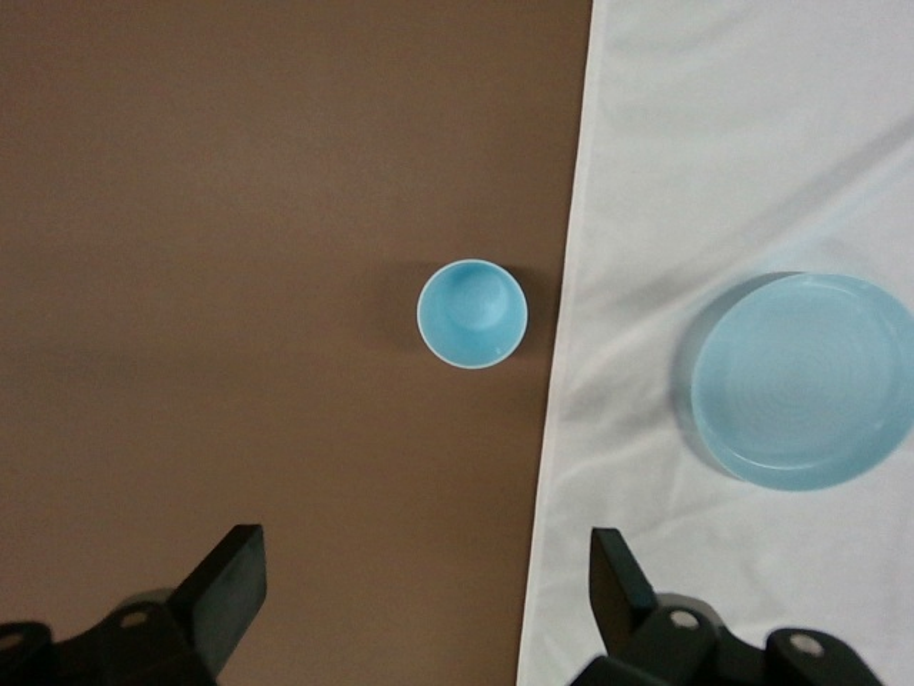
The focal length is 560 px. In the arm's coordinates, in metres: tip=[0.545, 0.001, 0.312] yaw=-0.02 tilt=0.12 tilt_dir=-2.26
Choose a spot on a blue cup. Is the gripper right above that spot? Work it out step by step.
Blue cup: pixel (473, 313)
Where the gripper would land: (472, 372)
Gap right in the picture ≈ -0.002 m
Gap up in the picture ≈ 0.037 m
Picture right, in the arm's axes = (cos(yaw), sin(yaw)) = (cos(-0.02), sin(-0.02)) = (1.000, -0.020)
Picture up, in the arm's axes = (-sin(yaw), cos(yaw)) = (0.020, 1.000)
Move = gap right × picture right + gap up × picture up = -0.002 × (1.000, -0.020) + 0.037 × (0.020, 1.000) = (-0.001, 0.037) m
Goal = tip + move = (0.545, 0.001) + (-0.001, 0.037) = (0.544, 0.038) m
Distance to move = √((-0.001)² + 0.037²) = 0.037 m
Lined up (within 0.02 m)? 0.037 ≥ 0.02, so no
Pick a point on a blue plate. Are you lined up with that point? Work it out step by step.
Blue plate: pixel (804, 379)
Where the gripper would land: (472, 372)
Gap right in the picture ≈ 0.275 m
Gap up in the picture ≈ -0.024 m
Picture right, in the arm's axes = (cos(yaw), sin(yaw)) = (cos(-0.02), sin(-0.02)) = (1.000, -0.020)
Picture up, in the arm's axes = (-sin(yaw), cos(yaw)) = (0.020, 1.000)
Move = gap right × picture right + gap up × picture up = 0.275 × (1.000, -0.020) + (-0.024) × (0.020, 1.000) = (0.275, -0.030) m
Goal = tip + move = (0.545, 0.001) + (0.275, -0.030) = (0.820, -0.029) m
Distance to move = √(0.275² + (-0.030)²) = 0.277 m
Lined up (within 0.02 m)? 0.277 ≥ 0.02, so no
